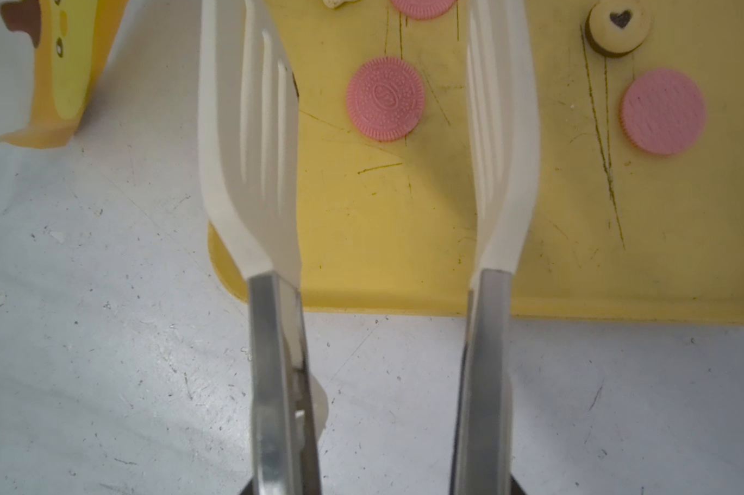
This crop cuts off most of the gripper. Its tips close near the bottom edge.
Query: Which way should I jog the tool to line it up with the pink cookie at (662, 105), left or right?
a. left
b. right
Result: b.
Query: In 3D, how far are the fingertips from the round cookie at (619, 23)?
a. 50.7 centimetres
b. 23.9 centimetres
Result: b.
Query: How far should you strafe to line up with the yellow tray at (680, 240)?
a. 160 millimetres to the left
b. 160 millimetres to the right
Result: b.
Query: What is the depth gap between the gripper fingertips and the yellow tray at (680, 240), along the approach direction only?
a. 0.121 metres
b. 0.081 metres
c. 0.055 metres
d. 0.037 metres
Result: a.
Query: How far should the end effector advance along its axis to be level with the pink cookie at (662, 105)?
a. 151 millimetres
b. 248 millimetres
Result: a.
